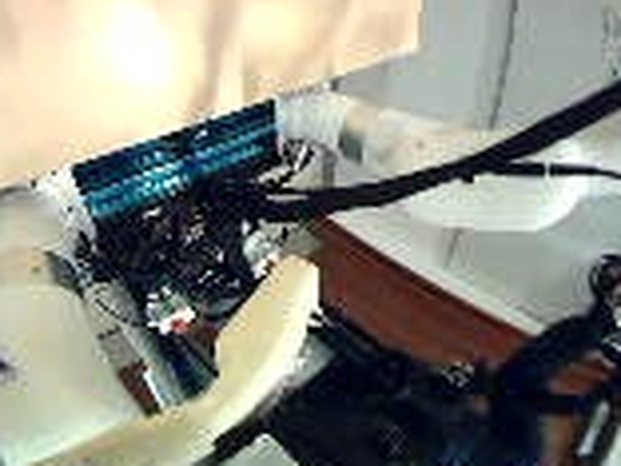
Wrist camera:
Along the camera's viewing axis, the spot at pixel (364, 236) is 182.9 cm out.
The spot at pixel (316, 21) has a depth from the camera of 36.8 cm.
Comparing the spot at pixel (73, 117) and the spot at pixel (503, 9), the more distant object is the spot at pixel (503, 9).
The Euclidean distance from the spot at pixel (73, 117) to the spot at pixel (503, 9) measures 122.2 cm.
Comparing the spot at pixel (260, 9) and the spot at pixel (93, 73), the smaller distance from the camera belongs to the spot at pixel (93, 73).
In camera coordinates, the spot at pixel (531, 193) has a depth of 24.6 cm.
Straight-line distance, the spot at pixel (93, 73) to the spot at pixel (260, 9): 21.7 cm.
